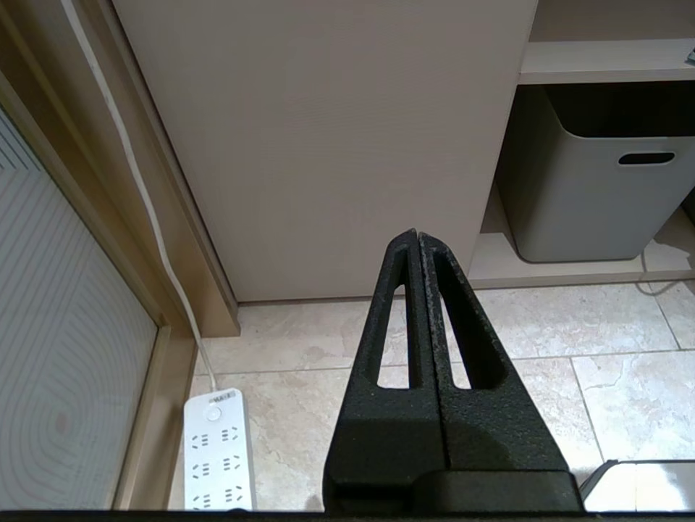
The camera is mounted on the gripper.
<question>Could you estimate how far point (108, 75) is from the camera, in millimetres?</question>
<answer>approx. 443mm</answer>
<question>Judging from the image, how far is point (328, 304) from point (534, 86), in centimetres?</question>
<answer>approx. 49.4cm</answer>
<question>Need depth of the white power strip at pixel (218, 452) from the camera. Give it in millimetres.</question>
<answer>approx. 687mm</answer>
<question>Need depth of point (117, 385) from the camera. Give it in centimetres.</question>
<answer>approx. 58.2cm</answer>
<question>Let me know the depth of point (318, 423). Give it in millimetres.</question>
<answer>approx. 734mm</answer>
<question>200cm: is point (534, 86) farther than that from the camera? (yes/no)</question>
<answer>no</answer>
